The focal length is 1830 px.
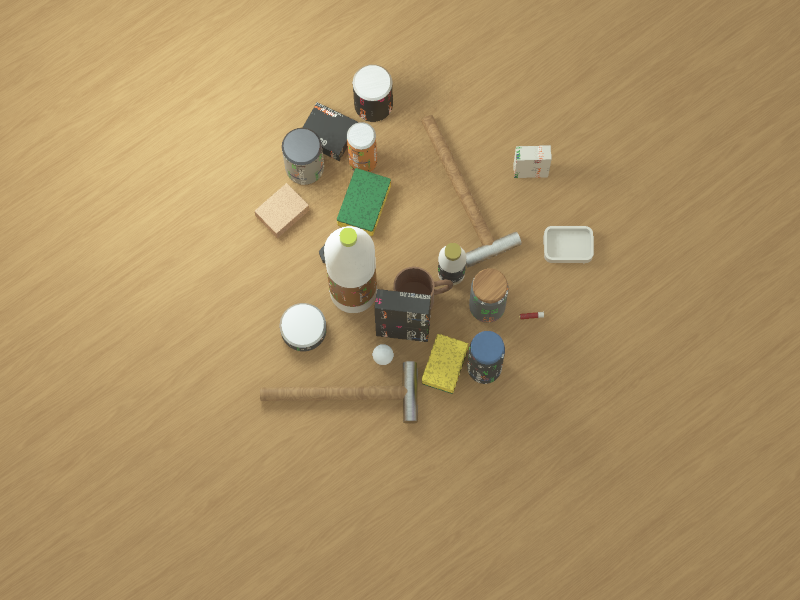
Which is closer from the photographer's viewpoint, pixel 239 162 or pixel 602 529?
pixel 602 529

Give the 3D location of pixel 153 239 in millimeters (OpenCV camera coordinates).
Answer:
(-462, -113, 3436)

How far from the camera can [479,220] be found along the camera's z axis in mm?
3416

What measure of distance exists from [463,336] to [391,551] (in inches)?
16.48

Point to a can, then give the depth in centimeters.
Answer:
(362,147), 334.6 centimeters

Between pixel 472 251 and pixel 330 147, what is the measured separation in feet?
1.098

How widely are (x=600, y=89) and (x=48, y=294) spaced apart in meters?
1.115

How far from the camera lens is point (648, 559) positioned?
3254 mm

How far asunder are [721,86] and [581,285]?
488 mm

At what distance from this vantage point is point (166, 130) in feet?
11.484

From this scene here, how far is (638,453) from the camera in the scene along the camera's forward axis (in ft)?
10.862

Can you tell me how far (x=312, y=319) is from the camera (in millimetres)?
3352

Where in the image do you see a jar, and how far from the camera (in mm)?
(488, 295), 3262 mm

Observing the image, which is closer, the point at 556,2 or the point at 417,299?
the point at 417,299

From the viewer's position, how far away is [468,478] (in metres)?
3.299

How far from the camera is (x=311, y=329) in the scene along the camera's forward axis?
334.6cm

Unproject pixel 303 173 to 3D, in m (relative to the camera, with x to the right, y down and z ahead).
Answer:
(-0.179, -0.235, 3.406)

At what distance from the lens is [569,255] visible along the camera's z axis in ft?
11.217

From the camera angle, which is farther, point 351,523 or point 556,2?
point 556,2
